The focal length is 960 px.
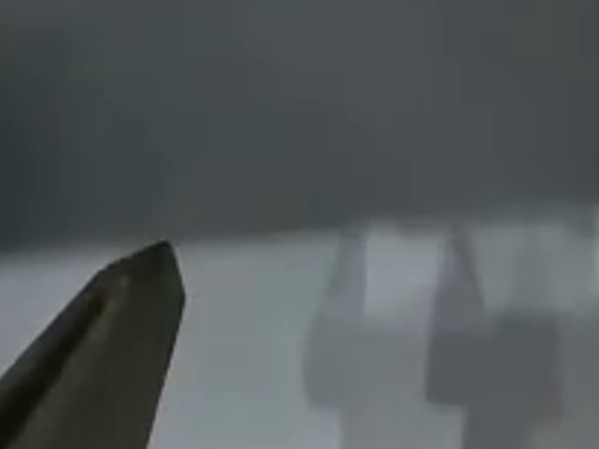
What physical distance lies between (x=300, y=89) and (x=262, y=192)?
0.133 feet

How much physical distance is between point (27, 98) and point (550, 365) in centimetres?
21.5

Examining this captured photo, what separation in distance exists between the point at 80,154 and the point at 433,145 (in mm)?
126

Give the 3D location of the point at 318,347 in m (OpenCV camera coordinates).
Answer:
(0.007, 0.041, 0.317)

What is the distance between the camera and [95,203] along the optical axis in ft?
1.171

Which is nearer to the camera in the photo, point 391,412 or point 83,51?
point 391,412

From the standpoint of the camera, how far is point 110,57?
378 millimetres

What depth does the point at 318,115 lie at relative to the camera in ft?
1.140

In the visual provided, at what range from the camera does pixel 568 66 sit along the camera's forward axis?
330 millimetres

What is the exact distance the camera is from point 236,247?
1.105 feet

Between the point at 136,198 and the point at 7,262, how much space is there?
5.0 centimetres

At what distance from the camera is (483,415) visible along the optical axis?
0.296 m

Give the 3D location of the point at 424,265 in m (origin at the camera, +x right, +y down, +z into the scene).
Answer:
(0.042, 0.014, 0.318)

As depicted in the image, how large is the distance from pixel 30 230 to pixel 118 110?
0.053 m

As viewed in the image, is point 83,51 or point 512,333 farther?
point 83,51

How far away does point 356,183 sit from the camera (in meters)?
0.335

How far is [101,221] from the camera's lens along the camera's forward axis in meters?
0.353

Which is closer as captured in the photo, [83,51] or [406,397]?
[406,397]

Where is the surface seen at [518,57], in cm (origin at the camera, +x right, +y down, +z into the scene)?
(7.7, -5.9, 33.6)

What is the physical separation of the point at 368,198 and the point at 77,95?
117 mm

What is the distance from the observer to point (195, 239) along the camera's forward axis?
1.120 feet
